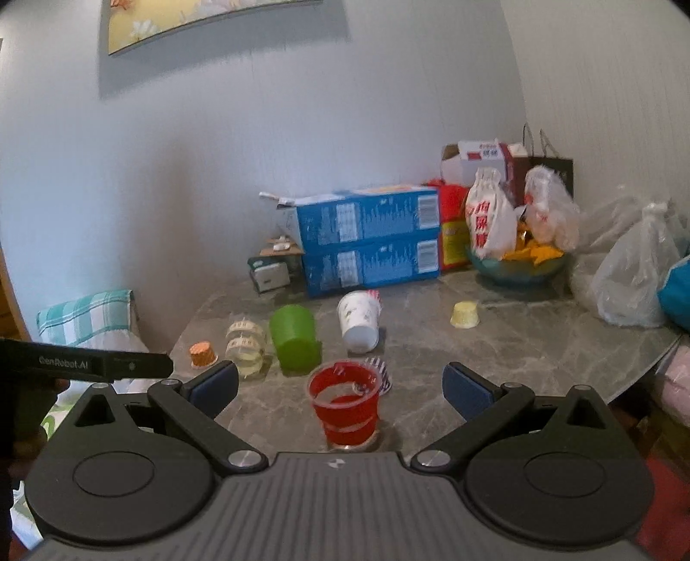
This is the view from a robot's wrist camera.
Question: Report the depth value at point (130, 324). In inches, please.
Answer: 30in

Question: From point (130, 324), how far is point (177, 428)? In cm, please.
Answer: 91cm

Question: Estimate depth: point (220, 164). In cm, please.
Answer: 78cm

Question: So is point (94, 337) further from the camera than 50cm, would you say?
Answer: yep

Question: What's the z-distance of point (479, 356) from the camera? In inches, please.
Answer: 16in

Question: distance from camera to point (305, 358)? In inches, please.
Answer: 17in

